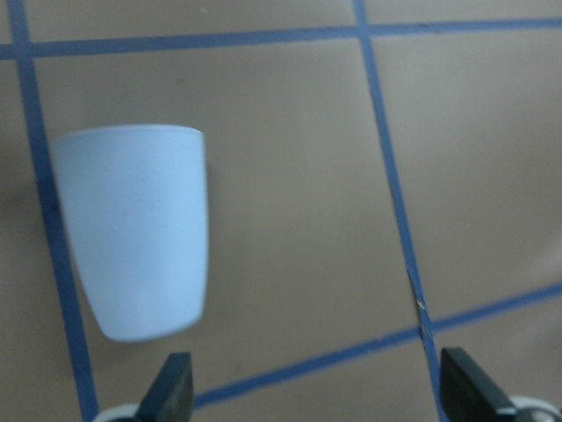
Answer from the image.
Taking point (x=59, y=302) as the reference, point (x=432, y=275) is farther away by 7.4 cm.
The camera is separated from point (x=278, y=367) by 27.5 cm.
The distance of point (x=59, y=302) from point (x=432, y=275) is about 25.8 cm.
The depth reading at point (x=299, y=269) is 28.4 cm.
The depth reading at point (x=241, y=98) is 28.2 cm.
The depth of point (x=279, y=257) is 28.1 cm.
